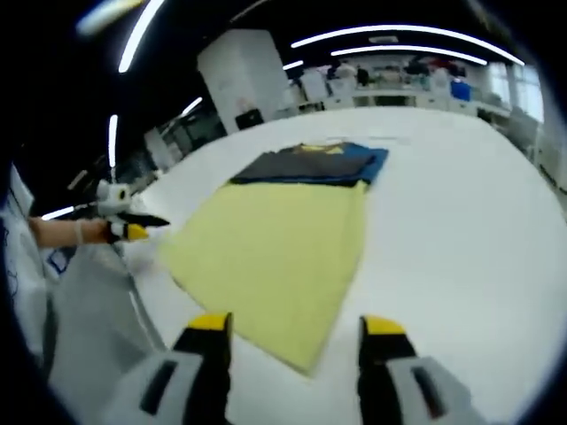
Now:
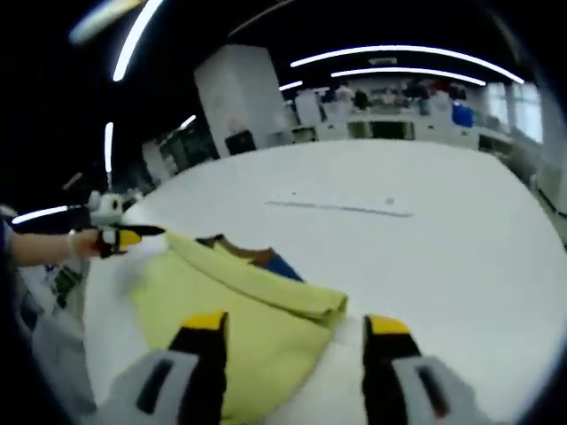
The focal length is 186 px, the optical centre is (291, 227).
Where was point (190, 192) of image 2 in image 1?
[225, 151]
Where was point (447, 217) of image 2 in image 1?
[436, 141]
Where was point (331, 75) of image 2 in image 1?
[332, 54]
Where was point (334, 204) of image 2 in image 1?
[361, 137]
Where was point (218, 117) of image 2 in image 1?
[225, 98]
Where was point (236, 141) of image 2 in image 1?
[245, 119]
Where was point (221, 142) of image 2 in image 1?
[230, 122]
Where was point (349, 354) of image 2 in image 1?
[396, 181]
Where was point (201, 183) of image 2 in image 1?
[234, 145]
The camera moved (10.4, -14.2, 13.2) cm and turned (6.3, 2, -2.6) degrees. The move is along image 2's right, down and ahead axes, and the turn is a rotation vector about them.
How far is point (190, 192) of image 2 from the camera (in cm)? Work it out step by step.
Same point in image 1: (225, 151)
Lens distortion: too large to triangulate
Depth ~ 70.8 cm
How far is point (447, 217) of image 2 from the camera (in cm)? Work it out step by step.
Same point in image 1: (436, 141)
Lens distortion: too large to triangulate
Depth ~ 21.9 cm
